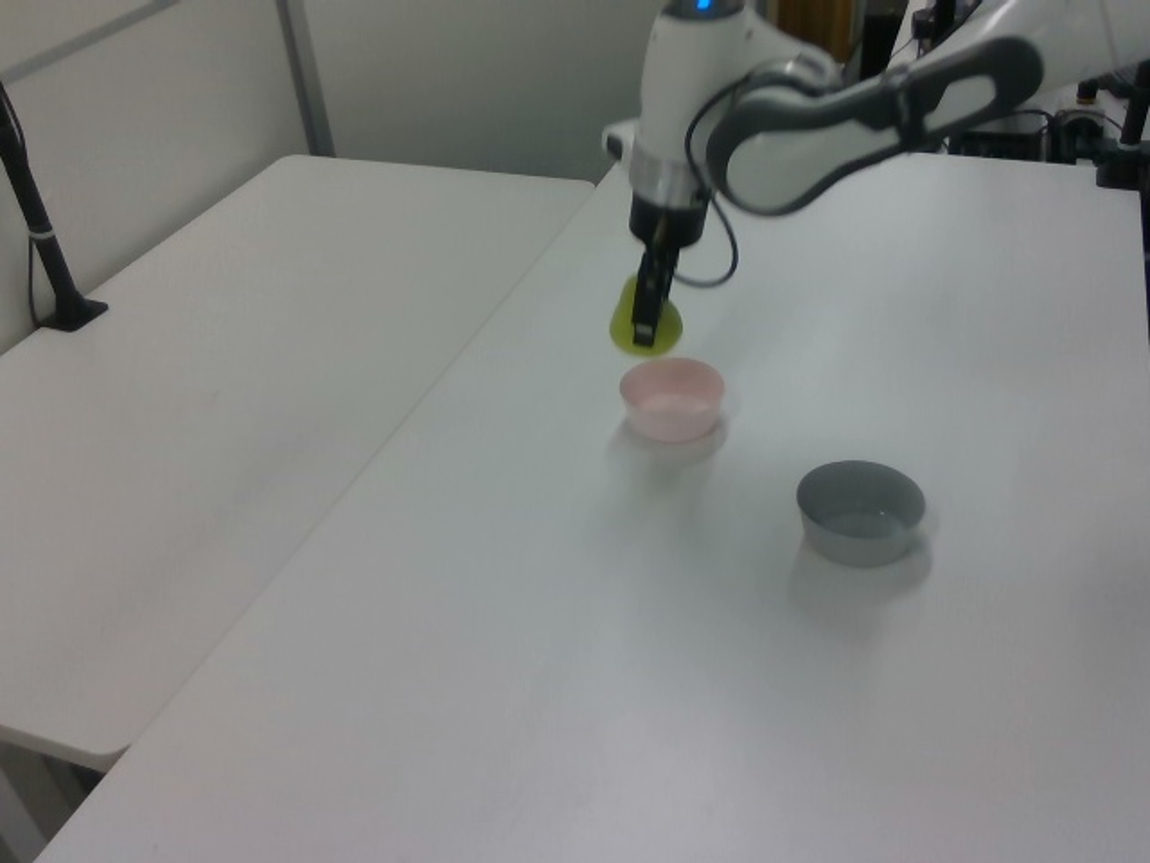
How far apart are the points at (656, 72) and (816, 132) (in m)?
0.167
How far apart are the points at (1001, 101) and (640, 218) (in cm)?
34.7
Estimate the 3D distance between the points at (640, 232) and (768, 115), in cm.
22.4
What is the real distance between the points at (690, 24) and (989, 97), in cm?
24.7
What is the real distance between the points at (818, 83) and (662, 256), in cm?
22.7
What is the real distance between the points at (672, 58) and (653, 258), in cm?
20.4
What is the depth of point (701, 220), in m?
1.055
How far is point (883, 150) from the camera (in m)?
0.856
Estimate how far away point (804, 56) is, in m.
0.933
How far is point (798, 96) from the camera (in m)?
0.877
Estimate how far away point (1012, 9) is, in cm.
80.8
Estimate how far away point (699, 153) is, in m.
0.983
